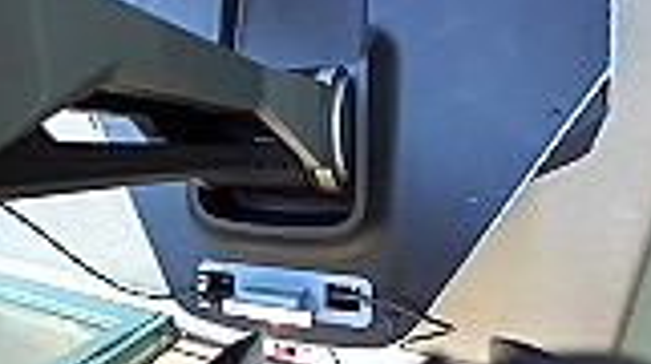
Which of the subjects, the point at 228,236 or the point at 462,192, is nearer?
the point at 462,192

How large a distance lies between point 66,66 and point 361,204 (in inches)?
10.96

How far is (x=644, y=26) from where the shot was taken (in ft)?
1.773

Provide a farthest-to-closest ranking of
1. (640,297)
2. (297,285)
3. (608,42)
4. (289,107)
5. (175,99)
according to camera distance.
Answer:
(640,297), (297,285), (608,42), (289,107), (175,99)

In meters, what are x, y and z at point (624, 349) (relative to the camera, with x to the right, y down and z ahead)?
(0.483, 0.272, 0.581)

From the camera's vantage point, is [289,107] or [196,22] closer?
[289,107]

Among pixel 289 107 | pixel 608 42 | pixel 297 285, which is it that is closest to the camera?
pixel 289 107

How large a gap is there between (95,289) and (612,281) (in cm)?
121.8

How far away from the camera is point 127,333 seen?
2.879 feet

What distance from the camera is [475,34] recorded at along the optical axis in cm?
36.7

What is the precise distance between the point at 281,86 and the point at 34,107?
0.169 meters

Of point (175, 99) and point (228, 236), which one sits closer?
point (175, 99)

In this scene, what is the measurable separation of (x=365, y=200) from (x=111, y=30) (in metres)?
0.273

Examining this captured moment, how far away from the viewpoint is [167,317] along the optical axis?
0.941 m

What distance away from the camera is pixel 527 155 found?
0.347 m

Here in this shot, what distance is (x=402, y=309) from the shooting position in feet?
1.235

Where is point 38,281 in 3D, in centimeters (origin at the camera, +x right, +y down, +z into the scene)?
(-88.6, 30.7, 113.7)

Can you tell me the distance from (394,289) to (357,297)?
41 millimetres

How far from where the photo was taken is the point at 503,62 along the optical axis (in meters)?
0.358

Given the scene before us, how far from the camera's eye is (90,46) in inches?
5.48

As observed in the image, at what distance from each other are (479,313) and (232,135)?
0.554 metres

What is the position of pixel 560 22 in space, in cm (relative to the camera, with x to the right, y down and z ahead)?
(22.3, -15.2, 34.3)

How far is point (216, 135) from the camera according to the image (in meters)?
0.308
